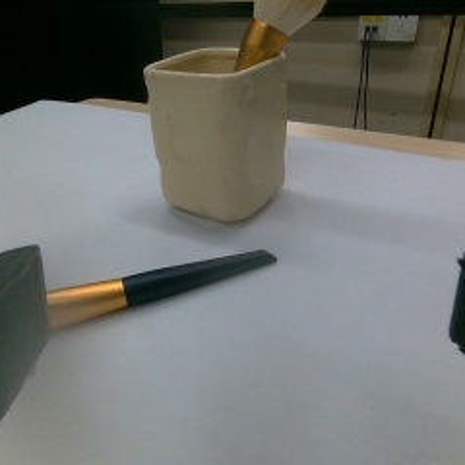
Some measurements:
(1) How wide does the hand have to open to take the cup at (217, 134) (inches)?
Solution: 3.8 in
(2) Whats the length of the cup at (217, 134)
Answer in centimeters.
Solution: 13.6 cm
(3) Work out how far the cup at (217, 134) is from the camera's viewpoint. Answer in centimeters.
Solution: 27.0 cm
